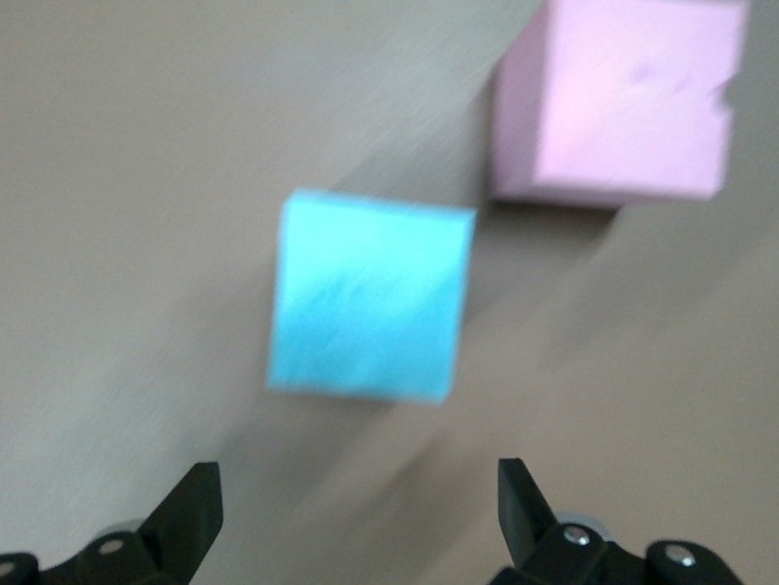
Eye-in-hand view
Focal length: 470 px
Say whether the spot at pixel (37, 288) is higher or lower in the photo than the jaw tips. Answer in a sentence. The spot at pixel (37, 288) is higher in the photo.
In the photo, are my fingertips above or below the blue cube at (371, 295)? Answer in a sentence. The fingertips appear below the blue cube at (371, 295) in the photo.
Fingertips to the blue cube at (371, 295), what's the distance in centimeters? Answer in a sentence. It measures 6.2 centimeters.
